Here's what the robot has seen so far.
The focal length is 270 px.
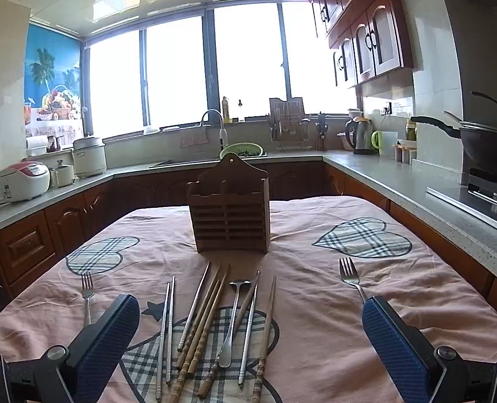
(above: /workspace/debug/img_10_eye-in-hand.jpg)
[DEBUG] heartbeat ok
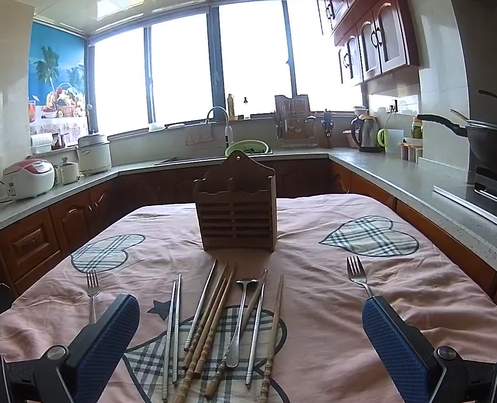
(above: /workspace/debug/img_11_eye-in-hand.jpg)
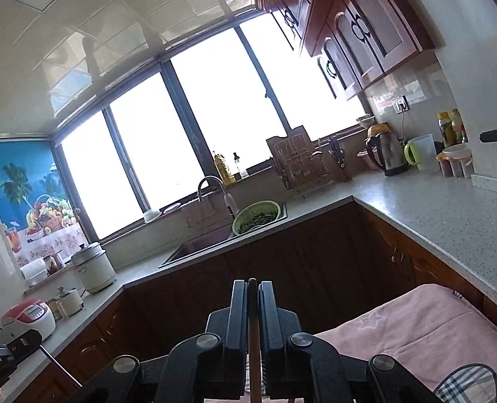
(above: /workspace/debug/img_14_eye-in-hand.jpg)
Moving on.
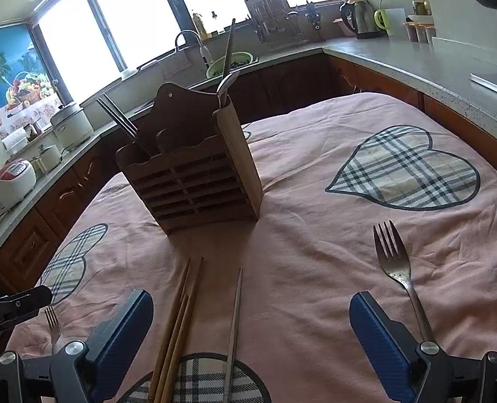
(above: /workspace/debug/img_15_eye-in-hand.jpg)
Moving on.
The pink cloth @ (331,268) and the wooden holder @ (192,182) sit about 0.171 m from each other.
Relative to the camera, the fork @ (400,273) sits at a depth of 0.182 m.
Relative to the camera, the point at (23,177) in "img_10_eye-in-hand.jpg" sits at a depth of 0.984 m.
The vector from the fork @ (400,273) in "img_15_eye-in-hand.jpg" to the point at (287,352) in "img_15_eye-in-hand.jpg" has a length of 0.108 m.
